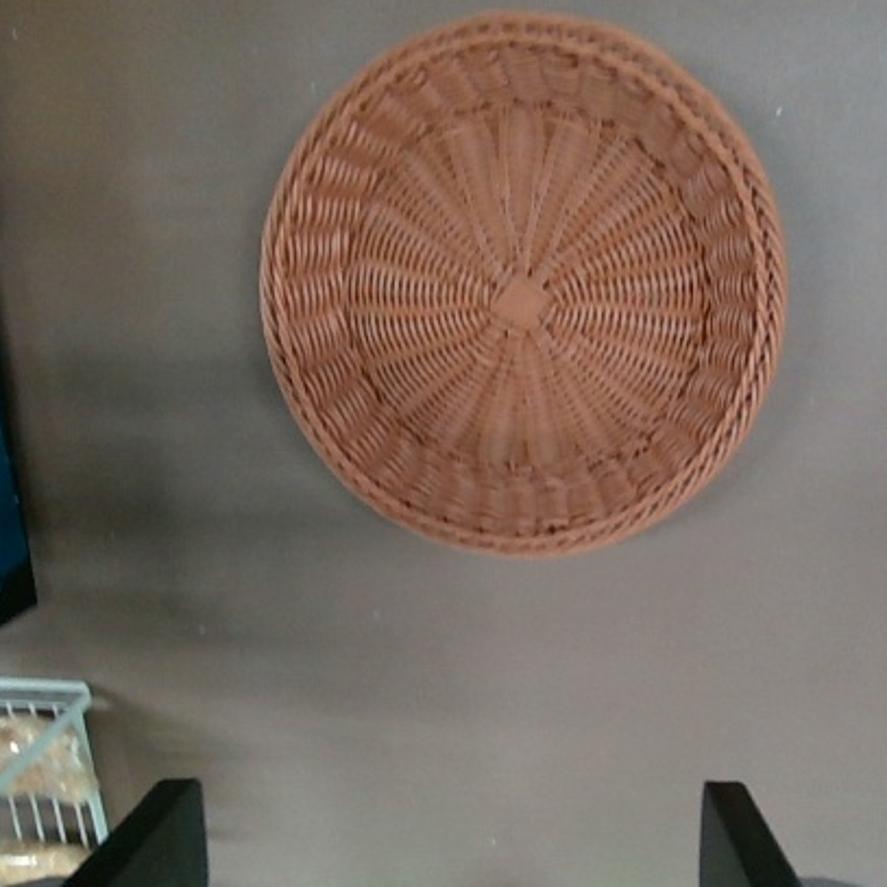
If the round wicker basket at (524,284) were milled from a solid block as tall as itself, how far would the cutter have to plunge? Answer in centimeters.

4.5

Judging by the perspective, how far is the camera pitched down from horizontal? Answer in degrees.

71

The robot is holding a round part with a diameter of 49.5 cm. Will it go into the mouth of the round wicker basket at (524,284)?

no

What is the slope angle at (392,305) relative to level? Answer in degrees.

2

